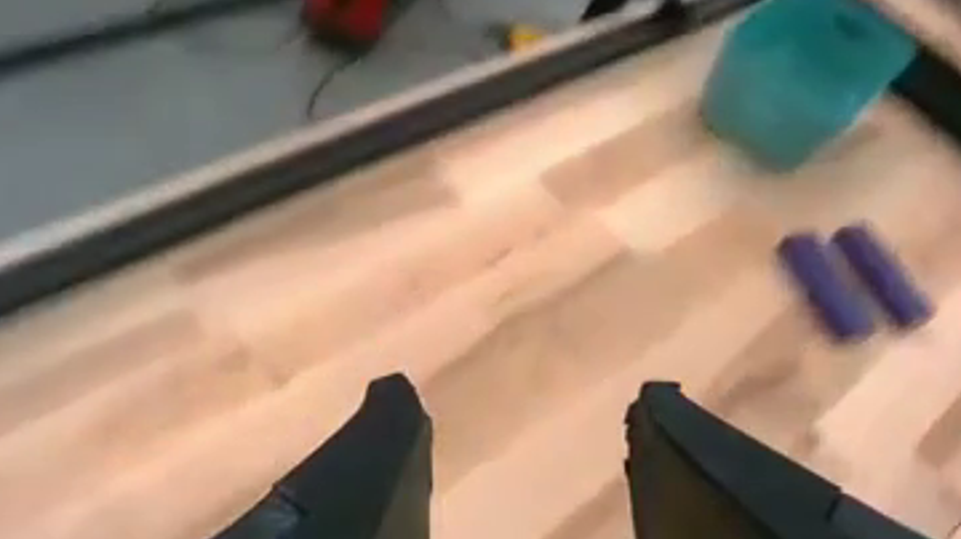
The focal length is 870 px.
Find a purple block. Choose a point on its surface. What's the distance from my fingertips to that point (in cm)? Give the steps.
Where the fingertips would meet: pixel (533, 418), depth ≈ 11.0 cm
Purple block: pixel (839, 308), depth ≈ 52.1 cm
Ahead = object depth - fingertip depth = 52.1 - 11.0 = 41.1 cm
Right of the fingertips ≈ 22.3 cm
Down from the fingertips ≈ 0.6 cm
Straight-line distance = √(ahead² + right² + down²) = √(41.1² + 22.3² + 0.6²) = 46.8 cm
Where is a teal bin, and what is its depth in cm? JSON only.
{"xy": [815, 54], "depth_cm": 68.4}
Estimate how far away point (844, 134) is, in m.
0.651
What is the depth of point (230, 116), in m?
1.666
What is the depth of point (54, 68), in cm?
164.3
